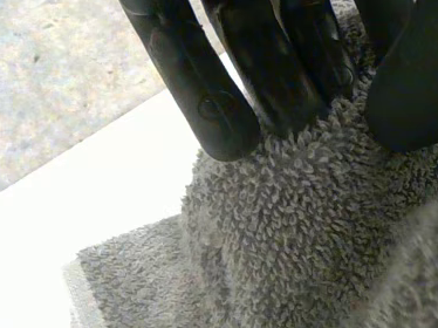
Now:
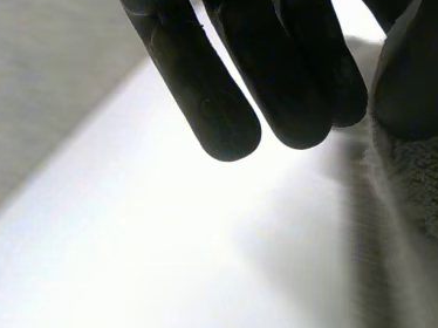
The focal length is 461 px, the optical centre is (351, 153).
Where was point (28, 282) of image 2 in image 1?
out of view
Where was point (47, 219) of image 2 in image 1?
[10, 236]
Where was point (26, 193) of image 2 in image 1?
[3, 201]
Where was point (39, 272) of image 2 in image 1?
out of view
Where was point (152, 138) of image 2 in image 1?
[162, 162]
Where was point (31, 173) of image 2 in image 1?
[18, 180]
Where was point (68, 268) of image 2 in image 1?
[4, 307]
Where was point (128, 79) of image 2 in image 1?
[156, 96]
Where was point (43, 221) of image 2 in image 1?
[5, 238]
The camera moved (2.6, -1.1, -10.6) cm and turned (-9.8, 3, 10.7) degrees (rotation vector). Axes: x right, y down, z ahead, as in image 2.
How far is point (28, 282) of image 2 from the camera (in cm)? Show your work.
Match in image 1: out of view, so can't triangulate
Depth by eye ≈ 44.5 cm
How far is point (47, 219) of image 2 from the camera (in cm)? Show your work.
Match in image 1: (10, 236)
Lens distortion: small
With the camera's turn undone = (10, 236) rotated by (9.8, -3, -10.7) degrees = (-4, 223)
Shift in x = -4 − 47 = -51 px
Pixels from centre = -4 − 351 = -355 px
Depth = (focal length × move right − pixels from centre × move ahead) / shift = (461 × 2.6 − (-355) × (-10.6)) / (-51) = (1198.6 − 3763) / (-51) = -2564.4 / (-51) = 50.3 cm
